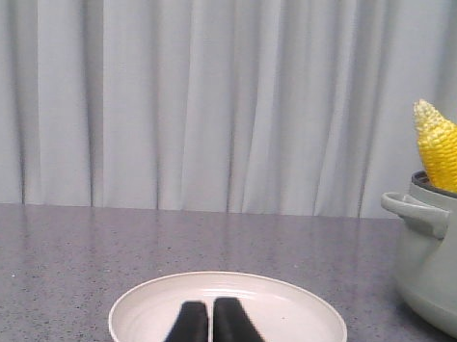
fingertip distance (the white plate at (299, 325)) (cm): 32.6
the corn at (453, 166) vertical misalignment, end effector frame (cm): down: 4.8
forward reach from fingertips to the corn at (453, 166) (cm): 30.4
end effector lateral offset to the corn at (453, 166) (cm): right: 21.9
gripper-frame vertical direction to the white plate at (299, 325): down
